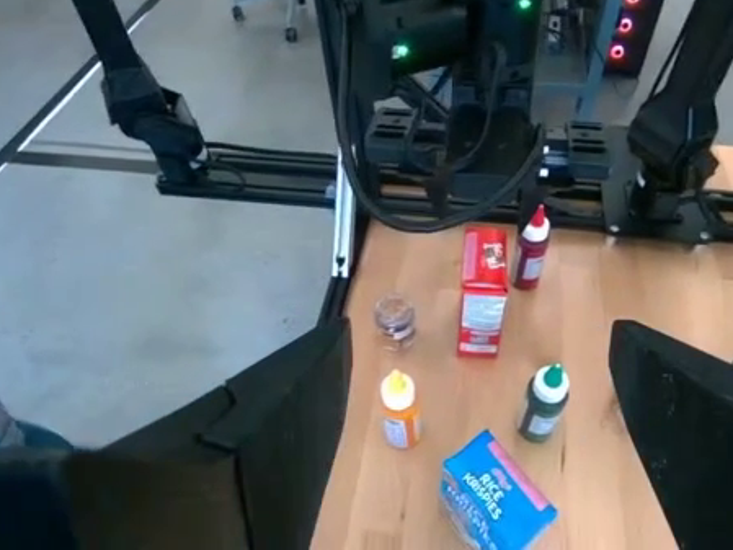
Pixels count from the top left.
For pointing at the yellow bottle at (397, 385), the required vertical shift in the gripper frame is down.
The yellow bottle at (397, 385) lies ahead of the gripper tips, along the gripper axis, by 264 mm.
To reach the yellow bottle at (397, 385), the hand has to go left.
